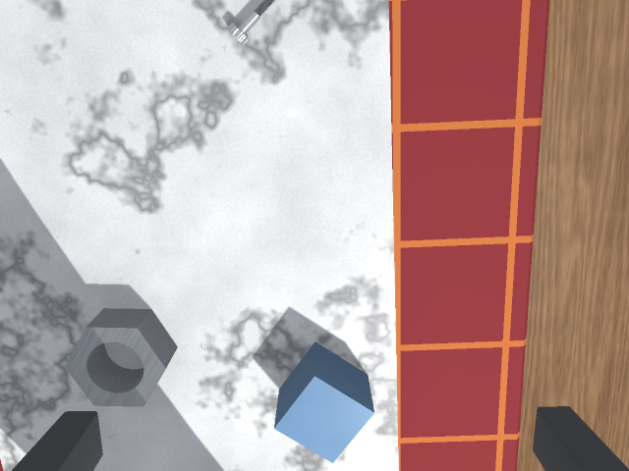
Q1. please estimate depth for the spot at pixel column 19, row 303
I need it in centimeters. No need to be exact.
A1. 24cm.

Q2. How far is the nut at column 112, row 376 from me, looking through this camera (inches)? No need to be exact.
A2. 10in.

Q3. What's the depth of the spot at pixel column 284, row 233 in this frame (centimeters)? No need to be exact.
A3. 23cm.

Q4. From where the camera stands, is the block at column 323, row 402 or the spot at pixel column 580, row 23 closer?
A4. The block at column 323, row 402.

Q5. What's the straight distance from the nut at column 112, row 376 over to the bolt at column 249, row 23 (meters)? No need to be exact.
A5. 0.17m.

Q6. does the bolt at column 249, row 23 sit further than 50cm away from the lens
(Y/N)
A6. N.

